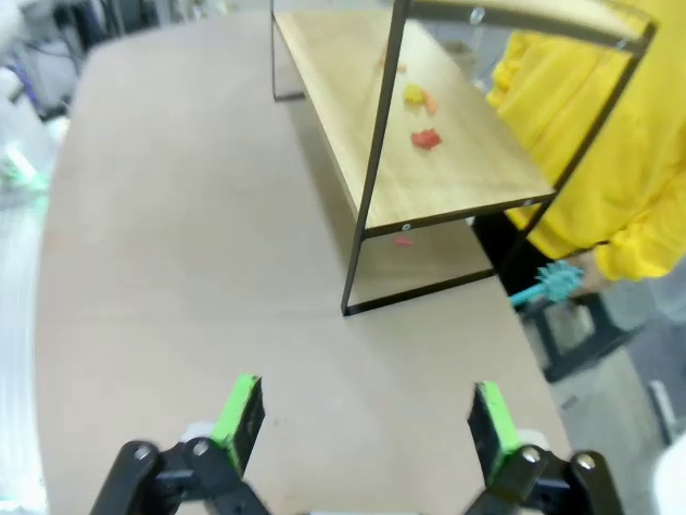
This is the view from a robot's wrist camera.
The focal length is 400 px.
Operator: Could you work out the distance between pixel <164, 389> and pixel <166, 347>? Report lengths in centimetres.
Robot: about 5.1 centimetres
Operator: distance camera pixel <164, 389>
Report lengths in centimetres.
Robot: about 39.0 centimetres
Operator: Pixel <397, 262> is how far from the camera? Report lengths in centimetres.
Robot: about 45.9 centimetres
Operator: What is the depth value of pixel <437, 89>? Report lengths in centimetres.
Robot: about 37.9 centimetres
